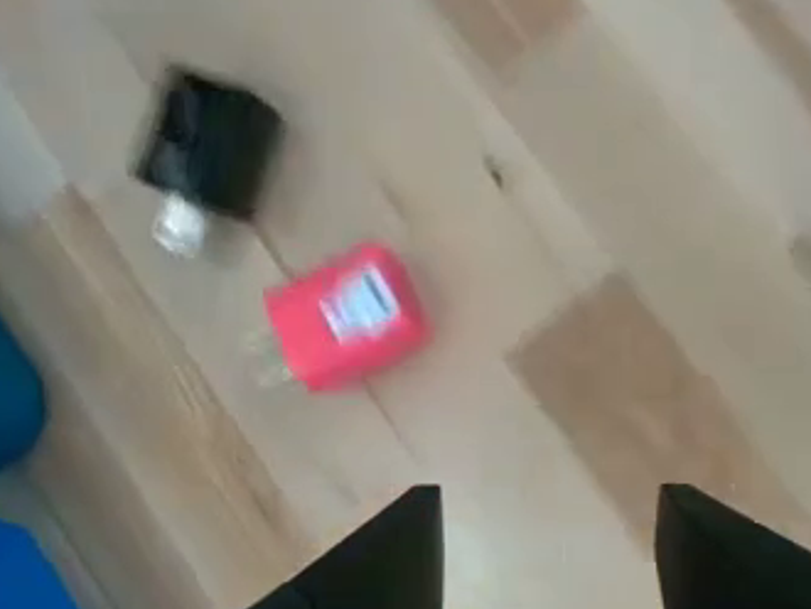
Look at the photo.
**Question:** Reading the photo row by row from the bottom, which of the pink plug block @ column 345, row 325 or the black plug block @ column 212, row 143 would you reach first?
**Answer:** the pink plug block

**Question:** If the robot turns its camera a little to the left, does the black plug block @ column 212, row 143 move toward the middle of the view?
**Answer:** yes

